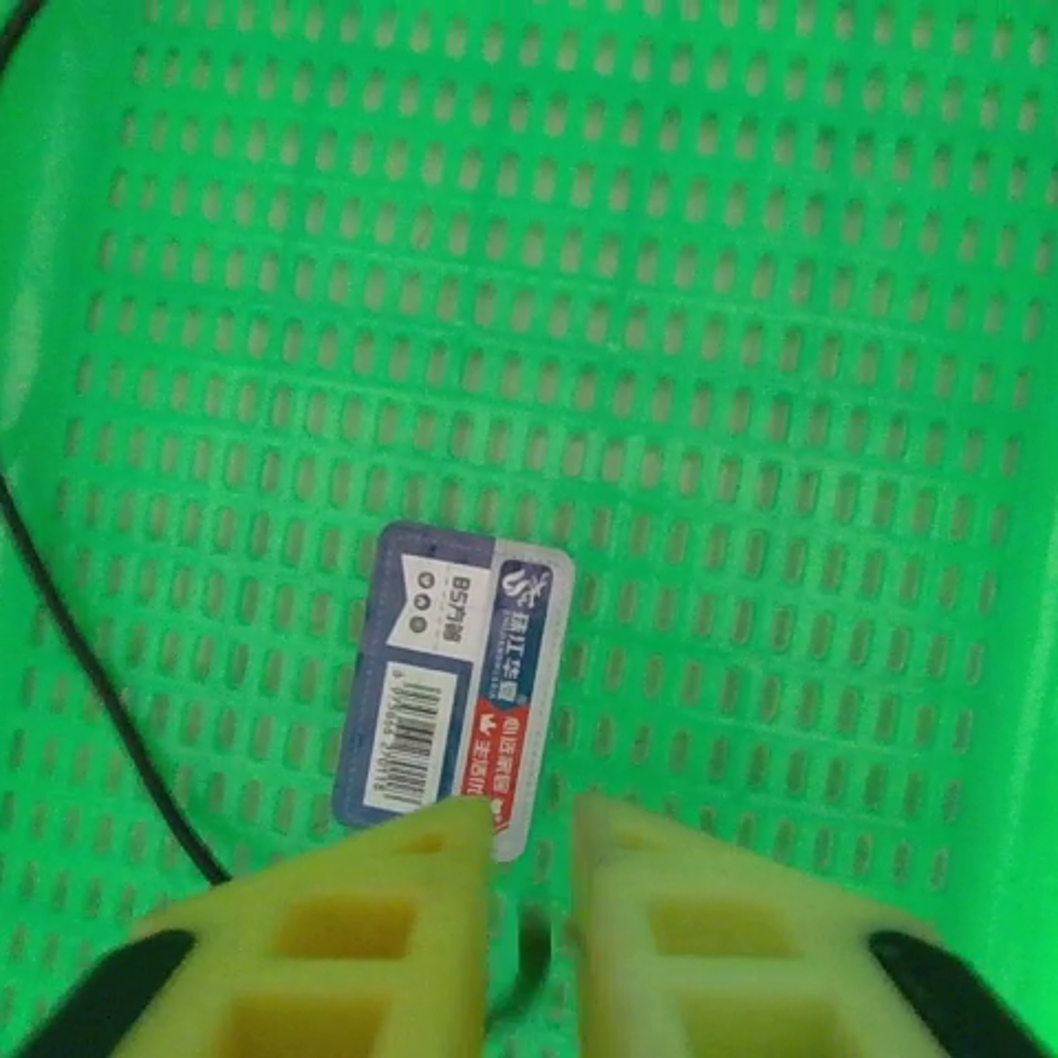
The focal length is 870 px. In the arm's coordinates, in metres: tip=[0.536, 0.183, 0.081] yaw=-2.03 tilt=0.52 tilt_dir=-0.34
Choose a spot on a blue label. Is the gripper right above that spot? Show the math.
Blue label: at (461, 686)
Going straight down, the gripper lands at: (553, 738)
Offset right in the picture ≈ -0.016 m
Offset up in the picture ≈ 0.009 m
Picture right, in the arm's axes = (cos(yaw), sin(yaw)) = (cos(-2.03), sin(-2.03)) = (-0.443, -0.896)
Picture up, in the arm's axes = (-sin(yaw), cos(yaw)) = (0.896, -0.443)
Move = offset right × picture right + offset up × picture up = -0.016 × (-0.443, -0.896) + 0.009 × (0.896, -0.443) = (0.015, 0.010) m
Target = tip + move = (0.536, 0.183) + (0.015, 0.010) = (0.551, 0.193) m
Length of the move = √(0.015² + 0.010²) = 0.018 m
Lined up (within 0.02 m)? 0.018 < 0.02, so yes
